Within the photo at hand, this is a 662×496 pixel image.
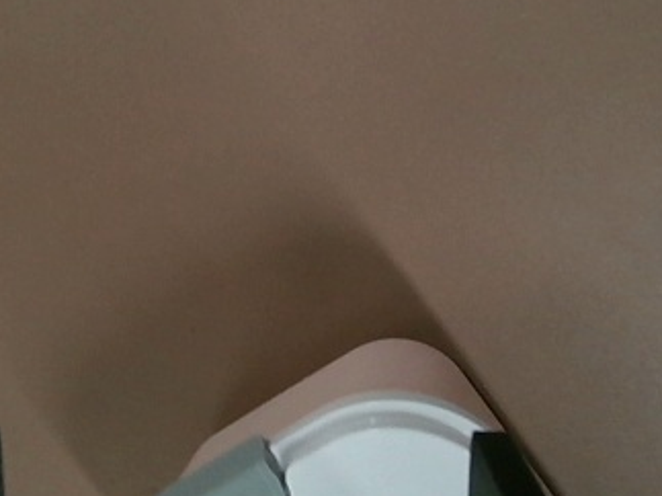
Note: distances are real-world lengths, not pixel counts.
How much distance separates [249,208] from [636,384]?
0.837 ft

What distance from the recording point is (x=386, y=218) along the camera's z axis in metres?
0.477

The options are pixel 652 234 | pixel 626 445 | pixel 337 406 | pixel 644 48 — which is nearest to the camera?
pixel 337 406

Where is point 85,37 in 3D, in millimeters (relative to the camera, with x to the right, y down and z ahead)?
(-148, -126, 461)

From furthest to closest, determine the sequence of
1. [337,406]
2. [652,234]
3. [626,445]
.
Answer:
[626,445] → [652,234] → [337,406]

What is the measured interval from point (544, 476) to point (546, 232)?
0.158 metres

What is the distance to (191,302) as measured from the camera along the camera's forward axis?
505 millimetres

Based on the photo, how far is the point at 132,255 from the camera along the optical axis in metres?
0.499

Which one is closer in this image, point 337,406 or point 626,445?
point 337,406

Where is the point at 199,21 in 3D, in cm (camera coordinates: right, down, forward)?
(-7.7, -13.3, 45.2)

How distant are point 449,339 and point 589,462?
4.58 inches

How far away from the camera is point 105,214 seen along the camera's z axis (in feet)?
1.616

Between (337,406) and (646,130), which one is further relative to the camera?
(646,130)

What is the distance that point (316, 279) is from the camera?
49.2 cm

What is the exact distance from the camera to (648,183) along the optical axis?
1.502 ft

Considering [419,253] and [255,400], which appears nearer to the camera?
[419,253]

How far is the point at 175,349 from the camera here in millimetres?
515

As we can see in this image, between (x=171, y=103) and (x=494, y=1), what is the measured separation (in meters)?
0.197

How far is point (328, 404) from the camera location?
363 millimetres

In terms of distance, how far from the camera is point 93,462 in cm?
54.6

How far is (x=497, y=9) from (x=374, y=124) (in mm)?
94

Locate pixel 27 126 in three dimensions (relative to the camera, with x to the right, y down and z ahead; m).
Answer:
(-0.189, -0.076, 0.480)
